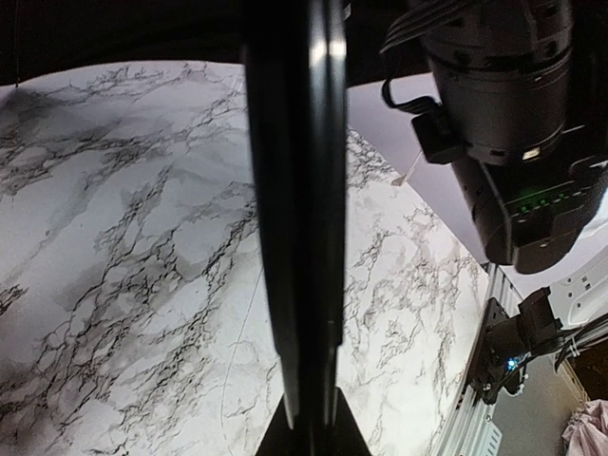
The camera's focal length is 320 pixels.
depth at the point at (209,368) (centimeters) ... 23.6
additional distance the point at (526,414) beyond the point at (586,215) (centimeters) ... 28.8
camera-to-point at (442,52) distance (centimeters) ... 8.1
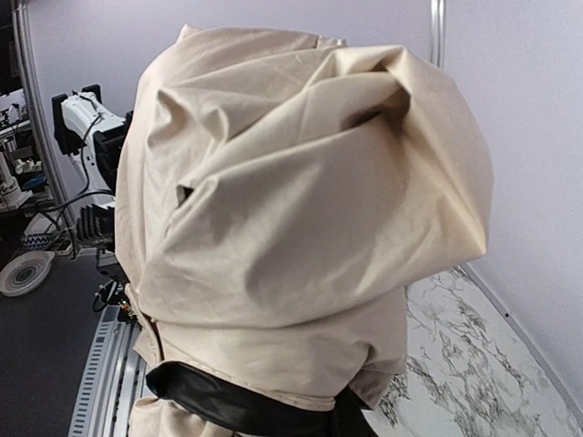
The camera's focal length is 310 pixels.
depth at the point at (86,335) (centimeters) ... 52.4
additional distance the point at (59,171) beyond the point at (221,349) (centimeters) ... 61.7
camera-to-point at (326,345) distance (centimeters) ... 6.2
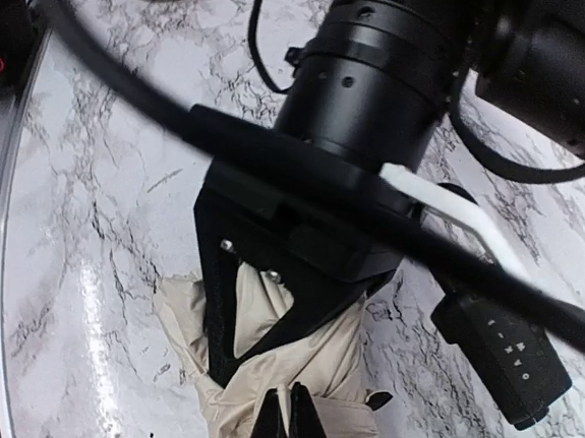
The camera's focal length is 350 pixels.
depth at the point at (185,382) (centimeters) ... 16.7
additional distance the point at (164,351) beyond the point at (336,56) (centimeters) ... 7.4
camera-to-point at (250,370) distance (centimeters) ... 11.0
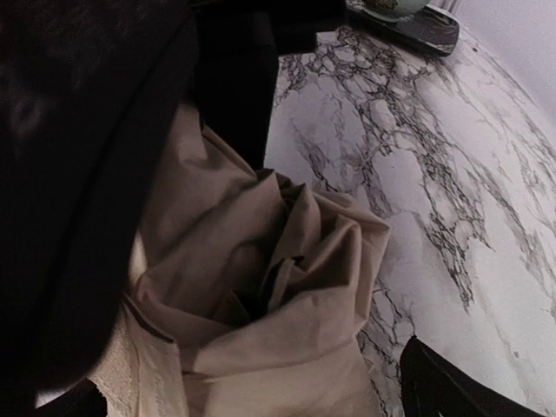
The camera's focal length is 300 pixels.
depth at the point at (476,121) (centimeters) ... 25.1
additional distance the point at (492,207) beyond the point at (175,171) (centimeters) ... 13.2
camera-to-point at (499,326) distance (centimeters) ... 14.8
